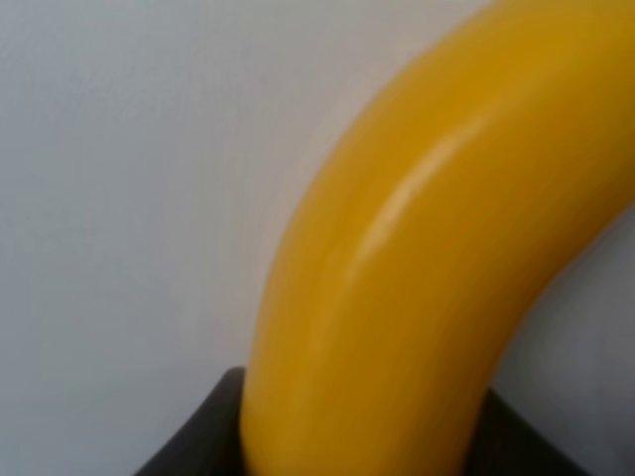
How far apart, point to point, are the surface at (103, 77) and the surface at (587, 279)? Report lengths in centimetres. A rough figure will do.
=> 9cm
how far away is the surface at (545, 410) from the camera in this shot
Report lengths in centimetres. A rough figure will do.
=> 12cm
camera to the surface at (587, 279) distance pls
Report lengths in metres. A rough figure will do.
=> 0.11m
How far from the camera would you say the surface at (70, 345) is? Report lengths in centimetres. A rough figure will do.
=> 11cm
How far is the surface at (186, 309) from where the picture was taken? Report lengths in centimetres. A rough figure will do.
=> 11cm
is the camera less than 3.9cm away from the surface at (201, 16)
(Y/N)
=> N
